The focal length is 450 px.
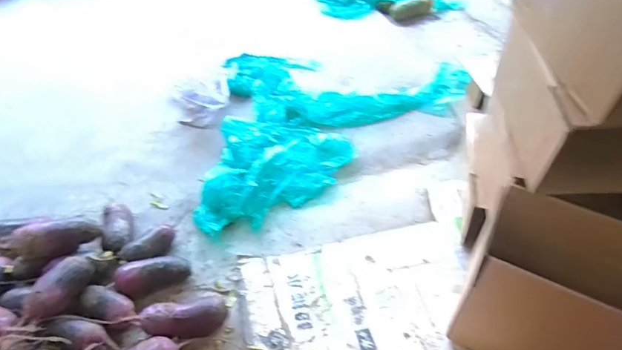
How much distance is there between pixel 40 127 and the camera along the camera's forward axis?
1.23 m

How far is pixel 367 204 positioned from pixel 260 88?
0.47 meters

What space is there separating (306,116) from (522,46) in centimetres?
59.9

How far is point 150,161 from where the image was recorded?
108.0 cm

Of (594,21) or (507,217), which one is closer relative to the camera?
(594,21)

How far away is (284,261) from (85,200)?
50.0 cm

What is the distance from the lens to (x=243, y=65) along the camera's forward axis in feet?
4.28

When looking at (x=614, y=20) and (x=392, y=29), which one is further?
(x=392, y=29)

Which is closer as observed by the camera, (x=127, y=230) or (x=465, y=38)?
(x=127, y=230)

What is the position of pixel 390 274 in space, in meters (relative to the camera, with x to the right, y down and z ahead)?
(0.151, 0.191, 0.859)

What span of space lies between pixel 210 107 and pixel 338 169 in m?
0.39

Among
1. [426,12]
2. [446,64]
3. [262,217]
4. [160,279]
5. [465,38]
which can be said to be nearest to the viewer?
[160,279]

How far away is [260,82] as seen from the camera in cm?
125.3

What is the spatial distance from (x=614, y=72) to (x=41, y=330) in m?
0.86

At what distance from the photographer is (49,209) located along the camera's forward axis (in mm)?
977

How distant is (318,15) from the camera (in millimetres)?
1640

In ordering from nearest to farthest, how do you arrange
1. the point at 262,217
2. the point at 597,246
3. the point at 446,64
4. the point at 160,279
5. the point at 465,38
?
the point at 597,246, the point at 160,279, the point at 262,217, the point at 446,64, the point at 465,38

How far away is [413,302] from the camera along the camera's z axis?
2.712 ft

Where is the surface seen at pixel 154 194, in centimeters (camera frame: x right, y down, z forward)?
(-35.8, 4.5, 101.6)

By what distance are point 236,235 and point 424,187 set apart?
0.44 metres

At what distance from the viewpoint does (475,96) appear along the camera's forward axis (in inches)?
49.60

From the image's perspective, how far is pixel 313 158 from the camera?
1062 mm

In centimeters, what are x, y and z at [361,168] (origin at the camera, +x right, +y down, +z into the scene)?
(12.1, -1.5, 108.3)
